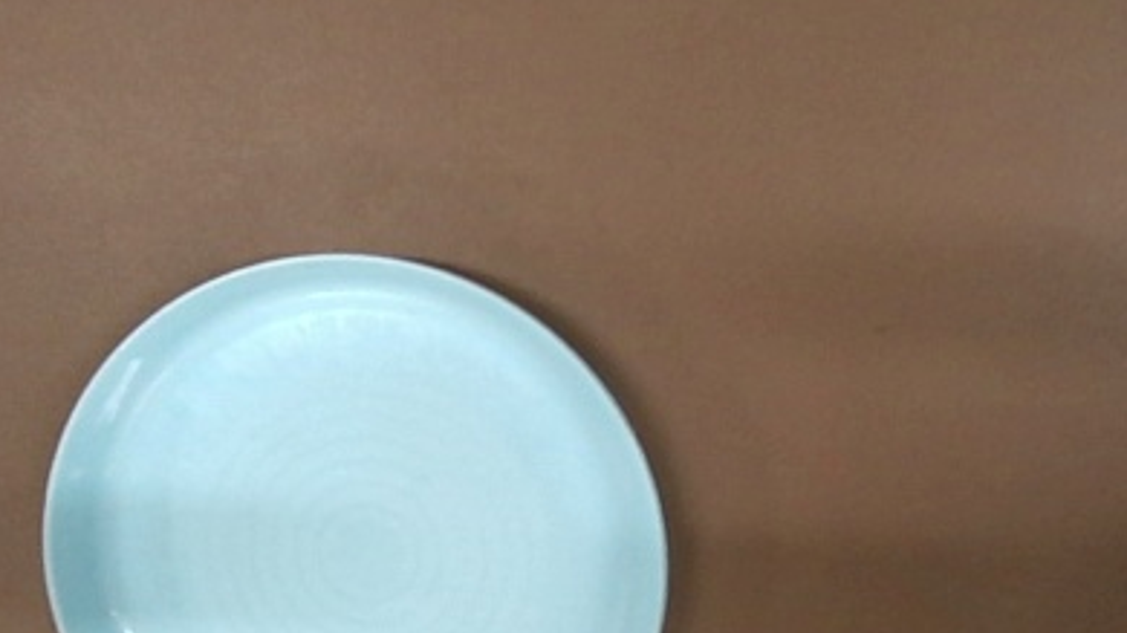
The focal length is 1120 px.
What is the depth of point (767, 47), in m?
0.32
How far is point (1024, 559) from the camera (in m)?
0.35
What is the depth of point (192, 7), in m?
0.32
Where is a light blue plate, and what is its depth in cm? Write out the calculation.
Location: (356, 541)
Opposite edges: (47, 553), (659, 516)
Span in pixels = sqrt((659 - 47)**2 + (553 - 516)**2) = 613 px
Real span ~ 18.2 cm
Distance from the camera = focal length * real span / span in pixels = 1120 * 18.2 / 613 = 33.3 cm
